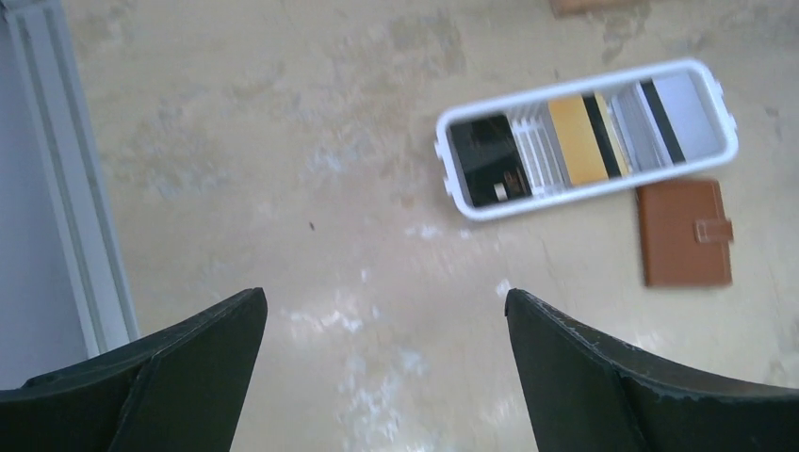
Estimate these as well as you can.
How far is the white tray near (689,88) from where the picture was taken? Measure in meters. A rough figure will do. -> approx. 0.38 m
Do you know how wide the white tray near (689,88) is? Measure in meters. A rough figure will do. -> approx. 0.11 m
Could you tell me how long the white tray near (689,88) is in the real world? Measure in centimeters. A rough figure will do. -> approx. 27 cm
